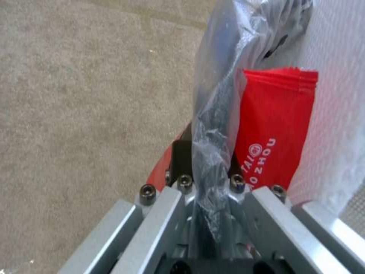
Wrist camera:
### what is distance of the spot at pixel (89, 228) to the camera
Report lengths in millimetres. Digits only.
400

### Please compute the straight-line distance between the spot at pixel (49, 94) and the spot at pixel (183, 92). Report lengths in millimetres. Digits only.
393

### How much distance separates the camera from the spot at pixel (11, 111)? Report lengths in millimetres. Digits only.
423

### How much more distant than the spot at pixel (52, 253) is the spot at pixel (183, 92)? Report lengths in millimetres. Digits only.
300

### Tell me if the spot at pixel (49, 94) is nearer to the camera than 900 mm.
Yes.

### Give me the range from the camera to the spot at pixel (103, 79). Report lengths in millimetres. Digits only.
551

### distance the spot at pixel (52, 253) and the spot at pixel (89, 228)
Report lengths in millimetres. Digits only.
71

